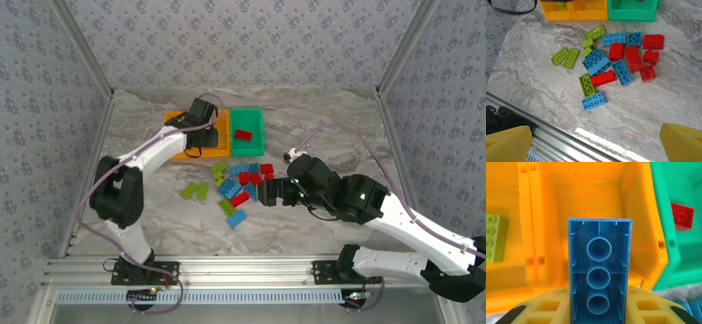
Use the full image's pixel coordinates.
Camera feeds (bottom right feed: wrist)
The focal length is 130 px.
Prompt: What lateral offset do the fingertips have to make up to be aligned with the orange bin at pixel (587, 192)?
Response: 0.016m to the left

Prompt: For the gripper to line up with the orange bin at pixel (587, 192), what vertical move in the gripper's own frame is needed?
A: 0.054m up
B: 0.054m down
Response: A

Prompt: How far does the arm still need to advance before the fingertips are even with the orange bin at pixel (587, 192)?
A: 0.073m
B: 0.298m
C: 0.148m
D: 0.599m
Response: C

